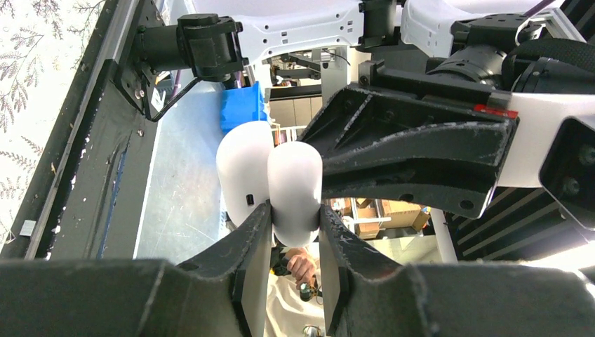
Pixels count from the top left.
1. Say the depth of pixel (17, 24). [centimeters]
25.6cm.
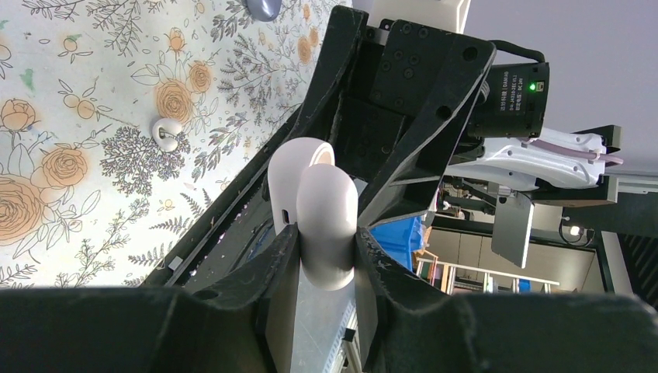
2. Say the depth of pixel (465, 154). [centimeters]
33.0cm.
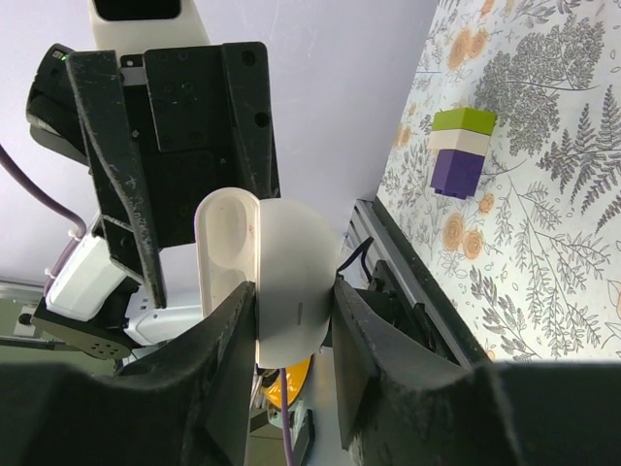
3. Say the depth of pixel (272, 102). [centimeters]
70.0cm.
